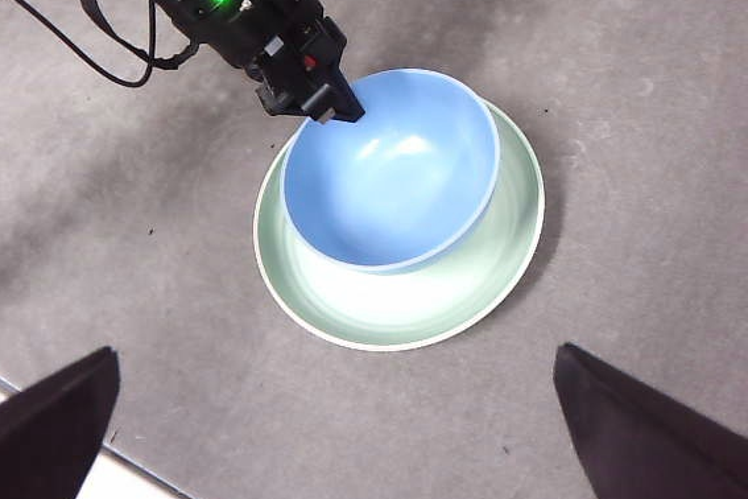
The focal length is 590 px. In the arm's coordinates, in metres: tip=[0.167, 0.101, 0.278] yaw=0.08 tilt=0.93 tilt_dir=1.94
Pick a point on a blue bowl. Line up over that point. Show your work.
Blue bowl: pixel (383, 190)
Where the gripper would land: (497, 486)
Offset right in the picture: about -0.053 m
Offset up in the picture: about 0.190 m
Picture right, in the arm's axes = (cos(yaw), sin(yaw)) = (cos(0.08), sin(0.08)) = (0.997, 0.080)
Picture up, in the arm's axes = (-sin(yaw), cos(yaw)) = (-0.080, 0.997)
Move = offset right * picture right + offset up * picture up = -0.053 * (0.997, 0.080) + 0.190 * (-0.080, 0.997) = (-0.068, 0.185) m
New position = tip + move = (0.167, 0.101) + (-0.068, 0.185) = (0.099, 0.286) m
Length of the move = sqrt((-0.068)^2 + 0.185^2) = 0.197 m
Lined up before the move (within 0.02 m)? 0.197 >= 0.02, so no
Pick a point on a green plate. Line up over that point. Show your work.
Green plate: pixel (356, 309)
Where the gripper would land: (497, 486)
Offset right in the picture: about -0.078 m
Offset up in the picture: about 0.110 m
Picture right, in the arm's axes = (cos(yaw), sin(yaw)) = (cos(0.08), sin(0.08)) = (0.997, 0.080)
Picture up, in the arm's axes = (-sin(yaw), cos(yaw)) = (-0.080, 0.997)
Move = offset right * picture right + offset up * picture up = -0.078 * (0.997, 0.080) + 0.110 * (-0.080, 0.997) = (-0.087, 0.103) m
New position = tip + move = (0.167, 0.101) + (-0.087, 0.103) = (0.080, 0.204) m
Length of the move = sqrt((-0.087)^2 + 0.103^2) = 0.135 m
Lined up before the move (within 0.02 m)? 0.135 >= 0.02, so no
